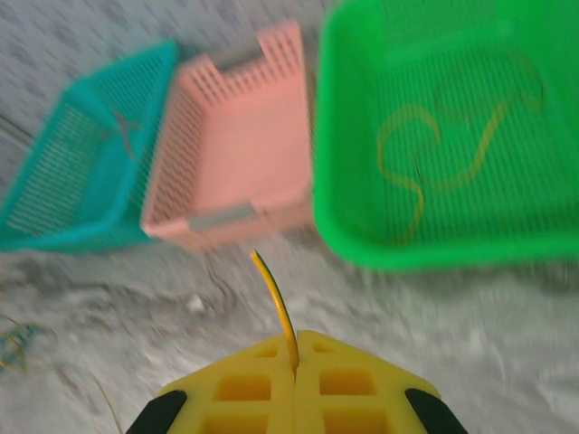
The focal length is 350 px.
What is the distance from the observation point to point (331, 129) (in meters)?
0.349

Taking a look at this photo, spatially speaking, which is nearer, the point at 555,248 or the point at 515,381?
the point at 555,248

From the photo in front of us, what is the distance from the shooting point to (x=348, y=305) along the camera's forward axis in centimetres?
35.5

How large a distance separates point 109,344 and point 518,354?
454 millimetres

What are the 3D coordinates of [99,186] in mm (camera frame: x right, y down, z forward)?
(-343, -55, 628)

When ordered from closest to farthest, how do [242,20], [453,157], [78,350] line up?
[453,157], [78,350], [242,20]

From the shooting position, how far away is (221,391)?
69 mm

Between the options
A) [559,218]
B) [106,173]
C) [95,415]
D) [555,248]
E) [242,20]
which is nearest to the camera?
[555,248]

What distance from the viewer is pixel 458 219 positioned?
1.141ft

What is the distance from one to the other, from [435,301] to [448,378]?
0.065m

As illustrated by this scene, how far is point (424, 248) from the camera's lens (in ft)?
0.839

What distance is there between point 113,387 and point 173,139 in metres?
0.325

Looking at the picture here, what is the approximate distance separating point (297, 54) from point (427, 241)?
0.338 metres

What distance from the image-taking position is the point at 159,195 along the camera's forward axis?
440 millimetres

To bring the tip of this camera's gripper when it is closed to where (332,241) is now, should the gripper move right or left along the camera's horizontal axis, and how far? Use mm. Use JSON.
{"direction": "right", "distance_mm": 33}

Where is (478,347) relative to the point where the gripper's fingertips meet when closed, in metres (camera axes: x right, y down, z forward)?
(0.156, 0.074, 0.201)

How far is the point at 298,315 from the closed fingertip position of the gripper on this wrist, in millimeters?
285

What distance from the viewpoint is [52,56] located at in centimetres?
64.4

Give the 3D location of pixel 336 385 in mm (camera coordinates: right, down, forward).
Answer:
(10, 35, 73)

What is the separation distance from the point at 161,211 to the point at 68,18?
40.9 centimetres

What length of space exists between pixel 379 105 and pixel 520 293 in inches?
10.87

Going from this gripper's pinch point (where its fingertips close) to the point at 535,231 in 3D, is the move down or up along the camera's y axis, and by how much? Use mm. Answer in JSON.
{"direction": "up", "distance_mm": 23}

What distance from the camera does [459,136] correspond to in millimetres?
391

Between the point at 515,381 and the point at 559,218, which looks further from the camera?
the point at 559,218

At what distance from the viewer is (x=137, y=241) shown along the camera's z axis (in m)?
0.507

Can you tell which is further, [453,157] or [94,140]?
[94,140]

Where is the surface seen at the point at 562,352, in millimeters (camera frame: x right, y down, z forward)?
(210, 105, 271)
